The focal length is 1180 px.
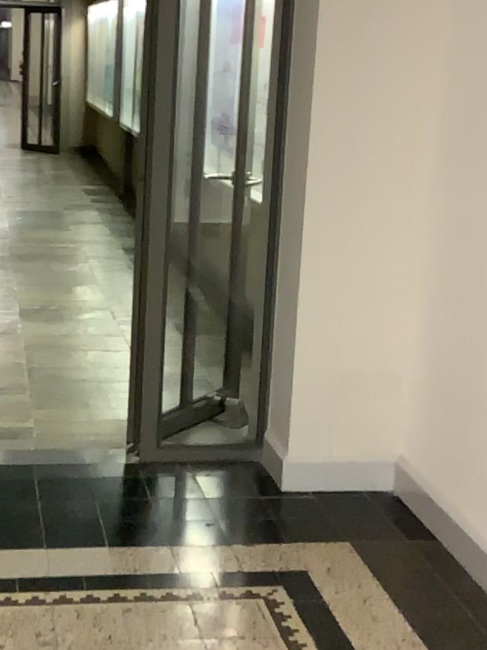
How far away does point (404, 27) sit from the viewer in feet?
13.6

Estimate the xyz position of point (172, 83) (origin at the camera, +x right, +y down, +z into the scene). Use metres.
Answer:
(-0.26, -0.89, 4.27)

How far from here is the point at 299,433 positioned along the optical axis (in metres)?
4.40

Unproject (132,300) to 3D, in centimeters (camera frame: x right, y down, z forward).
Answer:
(-43, -9, 454)

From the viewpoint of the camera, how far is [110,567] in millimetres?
3653

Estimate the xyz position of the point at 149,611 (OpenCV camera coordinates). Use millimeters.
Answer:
(-272, 819, 3435)

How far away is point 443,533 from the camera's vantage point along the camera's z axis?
4.07 metres

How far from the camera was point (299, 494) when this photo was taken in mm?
4366

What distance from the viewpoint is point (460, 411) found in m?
4.04

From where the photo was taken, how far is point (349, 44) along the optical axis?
4093 millimetres

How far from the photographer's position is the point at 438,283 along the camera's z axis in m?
4.26

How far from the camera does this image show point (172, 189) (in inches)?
172
